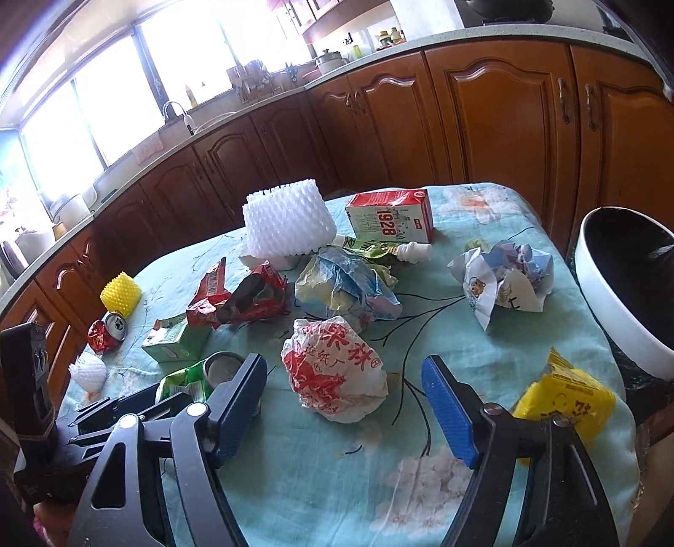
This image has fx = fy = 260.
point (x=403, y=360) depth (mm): 164
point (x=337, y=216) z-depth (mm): 347
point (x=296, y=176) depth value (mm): 1398
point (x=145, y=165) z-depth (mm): 1261
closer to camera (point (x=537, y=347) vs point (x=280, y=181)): point (x=537, y=347)
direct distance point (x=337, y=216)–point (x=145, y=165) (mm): 1797
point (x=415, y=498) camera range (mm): 98
